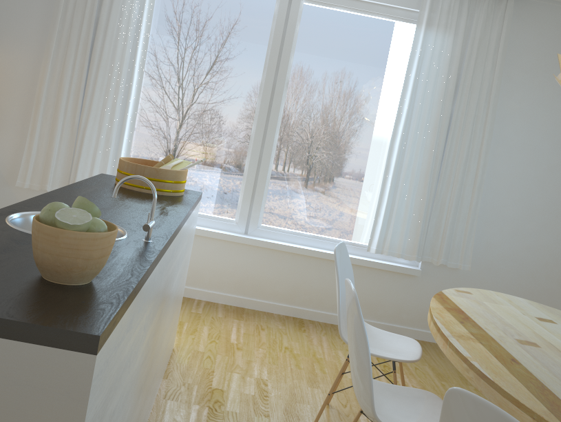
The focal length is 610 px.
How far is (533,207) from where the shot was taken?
4.74 m

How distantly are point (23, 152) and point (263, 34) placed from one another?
2.02m

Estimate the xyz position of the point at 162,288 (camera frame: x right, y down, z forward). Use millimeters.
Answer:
(-442, 289, 2307)

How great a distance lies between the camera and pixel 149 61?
14.9ft

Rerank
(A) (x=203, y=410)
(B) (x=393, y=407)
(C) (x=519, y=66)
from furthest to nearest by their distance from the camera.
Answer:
(C) (x=519, y=66)
(A) (x=203, y=410)
(B) (x=393, y=407)

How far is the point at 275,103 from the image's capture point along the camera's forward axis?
4.60 m

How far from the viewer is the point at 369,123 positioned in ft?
15.4

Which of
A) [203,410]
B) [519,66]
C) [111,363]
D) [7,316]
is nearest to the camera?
[7,316]

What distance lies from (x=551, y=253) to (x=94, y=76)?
12.2ft

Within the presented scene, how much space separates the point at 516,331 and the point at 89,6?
3.52 metres

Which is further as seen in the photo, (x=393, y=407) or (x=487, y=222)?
(x=487, y=222)

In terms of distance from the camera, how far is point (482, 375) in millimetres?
2162

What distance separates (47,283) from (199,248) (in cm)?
322

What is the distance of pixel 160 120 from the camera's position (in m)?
4.61

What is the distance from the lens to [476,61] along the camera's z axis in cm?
450

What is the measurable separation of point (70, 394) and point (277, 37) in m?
3.71

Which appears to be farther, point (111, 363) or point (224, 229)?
point (224, 229)

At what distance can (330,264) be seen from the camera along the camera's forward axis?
474cm

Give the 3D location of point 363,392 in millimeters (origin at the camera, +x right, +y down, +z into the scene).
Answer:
(290, 630, 2206)

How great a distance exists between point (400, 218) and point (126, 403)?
3.08 meters

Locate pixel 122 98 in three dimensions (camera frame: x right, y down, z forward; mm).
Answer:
(-1177, -830, 4444)

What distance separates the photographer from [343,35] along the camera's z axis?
458 centimetres
